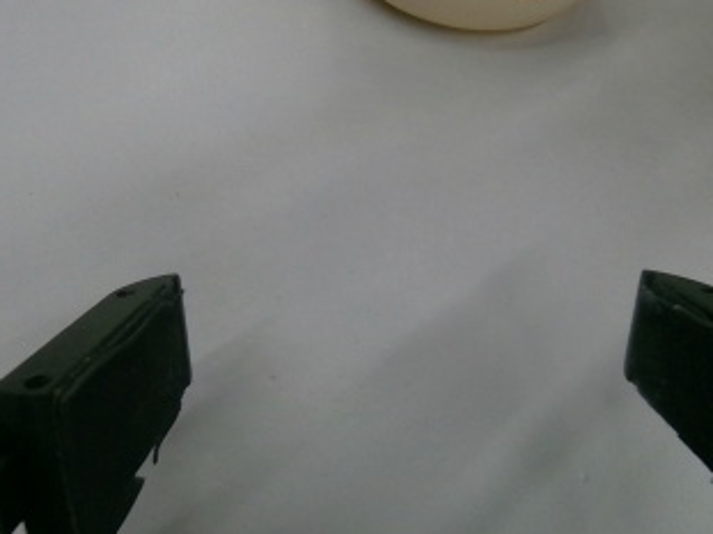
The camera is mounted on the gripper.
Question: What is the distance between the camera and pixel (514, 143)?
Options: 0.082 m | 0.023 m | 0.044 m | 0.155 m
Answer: 0.155 m

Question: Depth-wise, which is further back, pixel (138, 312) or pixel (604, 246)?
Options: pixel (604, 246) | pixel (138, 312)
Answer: pixel (604, 246)

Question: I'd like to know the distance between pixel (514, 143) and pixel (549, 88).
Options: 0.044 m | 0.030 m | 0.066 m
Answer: 0.030 m

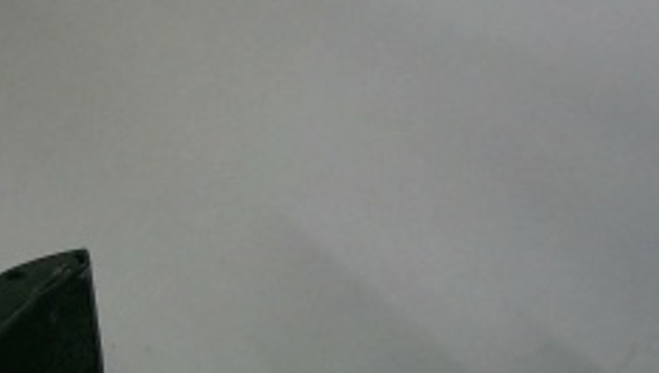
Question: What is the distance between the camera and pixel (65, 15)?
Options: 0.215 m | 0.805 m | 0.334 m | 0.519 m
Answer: 0.215 m

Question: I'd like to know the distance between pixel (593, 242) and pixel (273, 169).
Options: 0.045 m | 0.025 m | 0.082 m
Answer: 0.082 m

